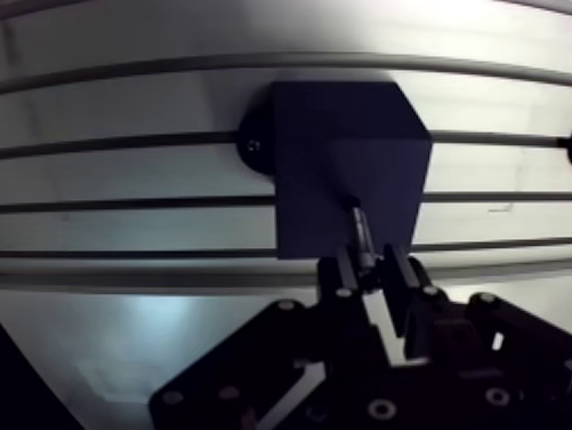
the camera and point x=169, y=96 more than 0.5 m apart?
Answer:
no
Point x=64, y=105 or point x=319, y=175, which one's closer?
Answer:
point x=319, y=175
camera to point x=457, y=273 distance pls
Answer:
0.351 m
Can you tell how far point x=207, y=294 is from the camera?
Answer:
0.342 m
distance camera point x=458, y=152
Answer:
0.279 m
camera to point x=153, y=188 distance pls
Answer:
0.291 m
